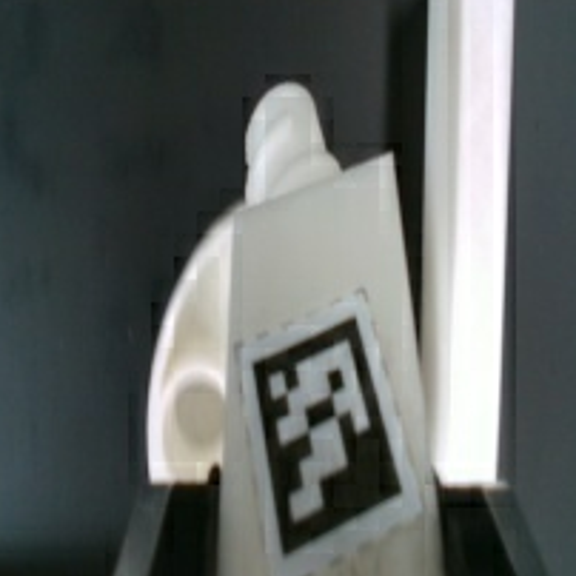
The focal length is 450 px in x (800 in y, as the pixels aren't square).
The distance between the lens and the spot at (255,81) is 0.186 m.
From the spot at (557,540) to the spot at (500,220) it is 0.107 m.
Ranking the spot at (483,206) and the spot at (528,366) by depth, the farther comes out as the spot at (528,366).
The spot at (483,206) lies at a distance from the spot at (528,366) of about 0.067 m.
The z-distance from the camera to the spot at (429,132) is 0.191 m.
